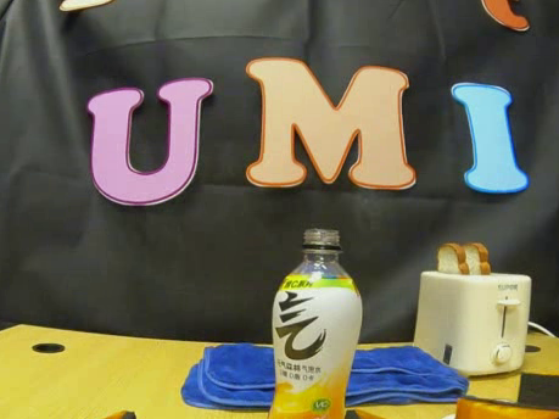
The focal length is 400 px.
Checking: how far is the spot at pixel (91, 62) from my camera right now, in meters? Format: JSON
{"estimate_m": 0.707}

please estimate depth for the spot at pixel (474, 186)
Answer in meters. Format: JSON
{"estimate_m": 0.737}

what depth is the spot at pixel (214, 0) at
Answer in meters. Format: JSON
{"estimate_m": 0.774}

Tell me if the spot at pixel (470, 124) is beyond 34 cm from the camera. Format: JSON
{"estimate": true}

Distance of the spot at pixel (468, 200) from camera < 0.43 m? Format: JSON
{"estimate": false}

